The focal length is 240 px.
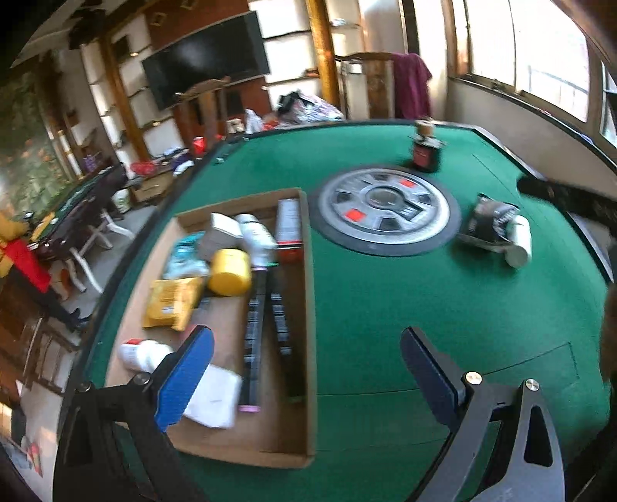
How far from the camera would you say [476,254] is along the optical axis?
0.23 m

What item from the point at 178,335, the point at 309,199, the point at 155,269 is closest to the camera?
the point at 178,335

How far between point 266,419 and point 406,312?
15.6 centimetres

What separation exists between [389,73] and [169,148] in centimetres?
245.7

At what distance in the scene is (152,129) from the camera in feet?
6.57

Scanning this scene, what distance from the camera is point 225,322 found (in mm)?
219

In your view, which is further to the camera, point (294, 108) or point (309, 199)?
point (294, 108)

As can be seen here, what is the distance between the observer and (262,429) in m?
0.15

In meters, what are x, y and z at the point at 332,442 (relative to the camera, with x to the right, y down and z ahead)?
(0.018, 0.138, 0.140)

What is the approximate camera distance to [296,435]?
144mm

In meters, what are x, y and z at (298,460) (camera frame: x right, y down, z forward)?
(-0.006, 0.126, 0.109)

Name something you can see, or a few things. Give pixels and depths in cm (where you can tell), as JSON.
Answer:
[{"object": "yellow packet", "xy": [170, 303], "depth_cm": 21.3}, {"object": "shallow cardboard tray", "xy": [305, 317]}, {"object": "yellow cap", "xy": [230, 272], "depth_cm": 21.9}, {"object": "dark foil packet", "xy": [488, 222], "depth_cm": 21.6}, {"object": "white tube", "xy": [519, 241]}, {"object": "white pill bottle", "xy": [141, 353], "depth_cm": 17.0}]

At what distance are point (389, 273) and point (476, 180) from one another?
11.52 inches

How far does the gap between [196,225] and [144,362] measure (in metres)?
0.22

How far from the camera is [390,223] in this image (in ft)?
0.95

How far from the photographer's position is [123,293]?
27.7 centimetres

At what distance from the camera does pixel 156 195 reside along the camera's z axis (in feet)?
7.06

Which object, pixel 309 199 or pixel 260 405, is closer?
pixel 260 405
